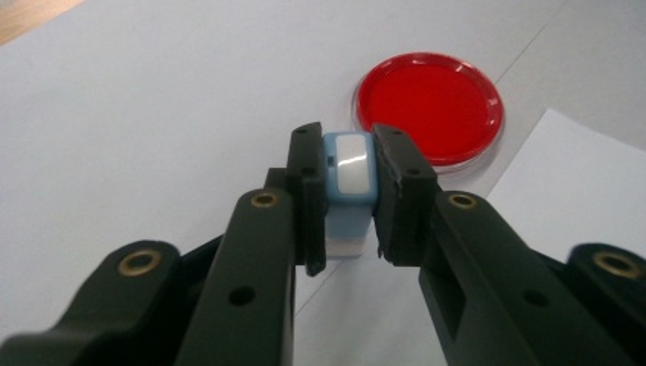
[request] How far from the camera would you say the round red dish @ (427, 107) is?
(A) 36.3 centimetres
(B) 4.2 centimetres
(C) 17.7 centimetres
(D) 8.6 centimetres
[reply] (C)
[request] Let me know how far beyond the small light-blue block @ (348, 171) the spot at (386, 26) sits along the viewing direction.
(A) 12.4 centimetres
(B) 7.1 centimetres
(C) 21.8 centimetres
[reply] (A)
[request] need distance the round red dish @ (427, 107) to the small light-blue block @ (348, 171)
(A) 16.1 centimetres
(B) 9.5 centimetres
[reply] (B)
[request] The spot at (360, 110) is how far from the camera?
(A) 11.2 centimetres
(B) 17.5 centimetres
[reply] (B)
